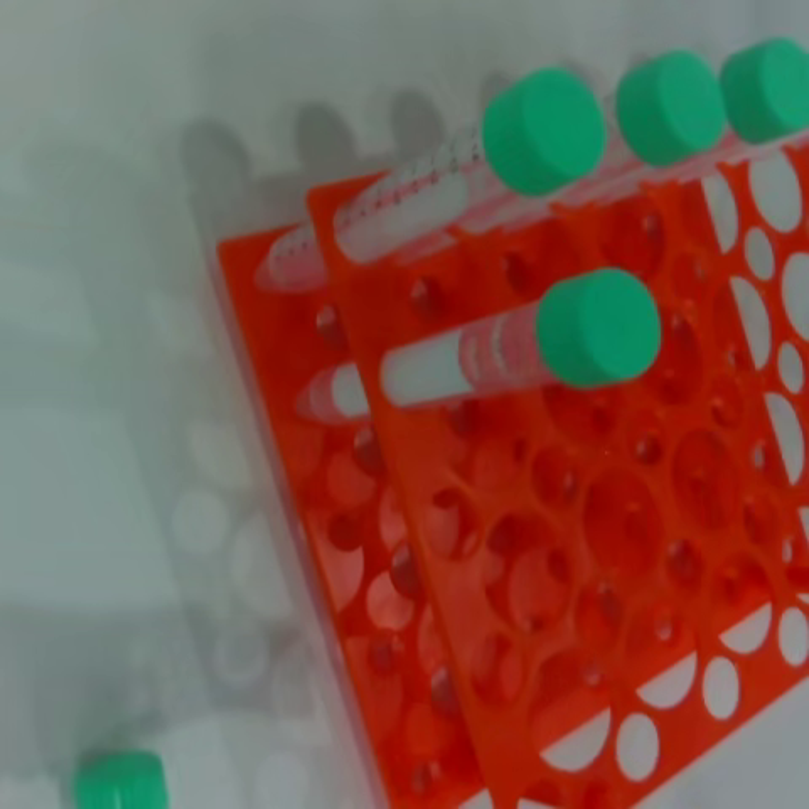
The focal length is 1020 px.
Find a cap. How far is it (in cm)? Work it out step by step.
Pixel: (545, 133)
Endpoints: (487, 160), (599, 104)
Span in pixels = sqrt((599 - 487)**2 + (160 - 104)**2) = 125 px
True span ~ 2.3 cm
Distance from the camera = focal length * true span / span in pixels = 1020 * 2.3 / 125 = 18.8 cm
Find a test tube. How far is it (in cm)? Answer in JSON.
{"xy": [590, 336], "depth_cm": 18.4}
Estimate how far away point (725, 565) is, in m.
0.31
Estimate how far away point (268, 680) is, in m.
0.28
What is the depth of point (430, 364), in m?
0.22
